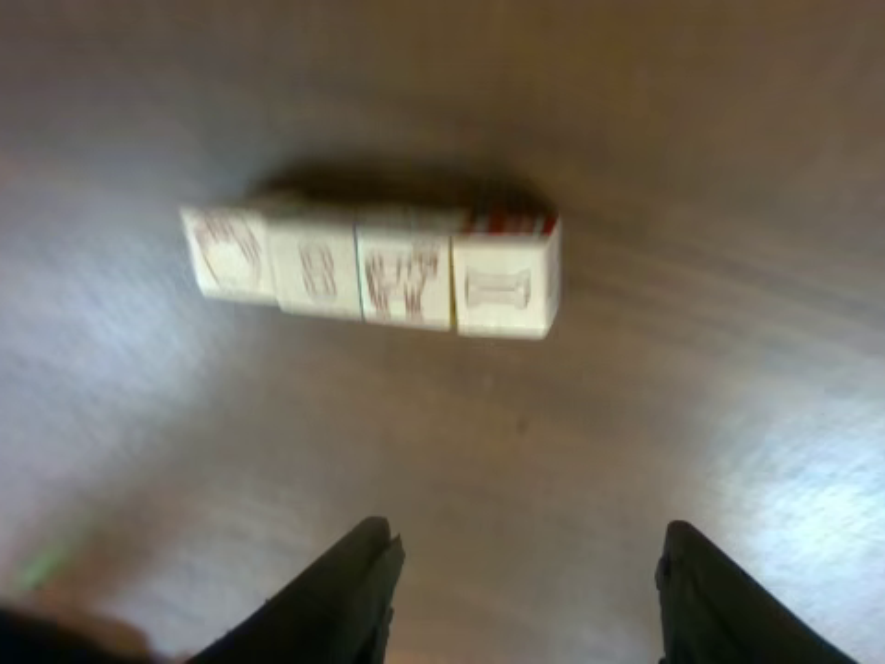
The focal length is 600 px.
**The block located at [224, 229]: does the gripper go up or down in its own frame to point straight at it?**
up

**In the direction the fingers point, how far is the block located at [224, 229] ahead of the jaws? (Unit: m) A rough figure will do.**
0.11

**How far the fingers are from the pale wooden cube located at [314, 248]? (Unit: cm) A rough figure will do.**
13

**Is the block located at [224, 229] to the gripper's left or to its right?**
left

